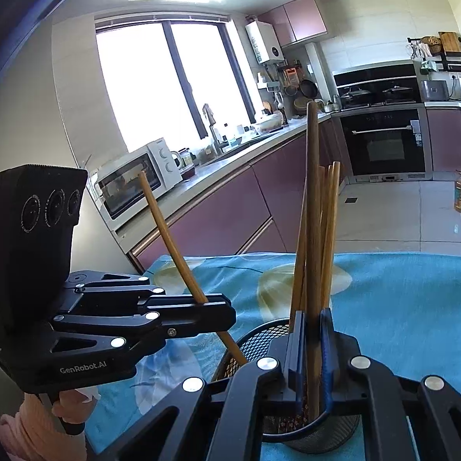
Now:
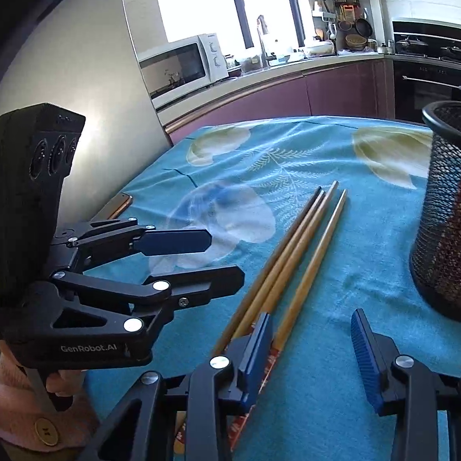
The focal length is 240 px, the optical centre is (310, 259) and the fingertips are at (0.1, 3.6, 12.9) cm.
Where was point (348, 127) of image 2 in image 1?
[256, 270]
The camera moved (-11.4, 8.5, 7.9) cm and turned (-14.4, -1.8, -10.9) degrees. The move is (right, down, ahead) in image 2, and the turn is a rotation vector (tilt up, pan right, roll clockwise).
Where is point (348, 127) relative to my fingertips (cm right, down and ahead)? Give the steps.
Match in image 1: (256, 270)
Lens distortion: too large to triangulate
Depth by eye ≈ 27.6 cm
Right of the camera ≈ 5.0 cm
Down from the camera ≈ -17.3 cm
Offset = (right, down, depth) − fingertips = (5.0, -17.3, 27.6) − (0.1, 3.6, 12.9) = (4.9, -20.9, 14.7) cm
Would the fingertips close on that exact spot? no
